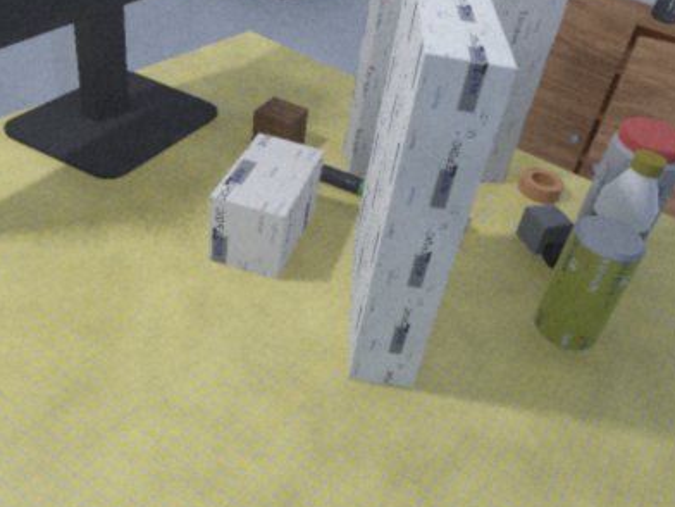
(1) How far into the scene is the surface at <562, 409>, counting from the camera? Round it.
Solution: 60 cm.
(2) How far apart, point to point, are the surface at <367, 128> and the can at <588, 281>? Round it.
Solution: 33 cm.
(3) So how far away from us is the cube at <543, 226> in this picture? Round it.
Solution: 75 cm.
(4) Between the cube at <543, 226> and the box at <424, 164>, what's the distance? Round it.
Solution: 35 cm.
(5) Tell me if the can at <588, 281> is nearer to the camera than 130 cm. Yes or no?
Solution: Yes.
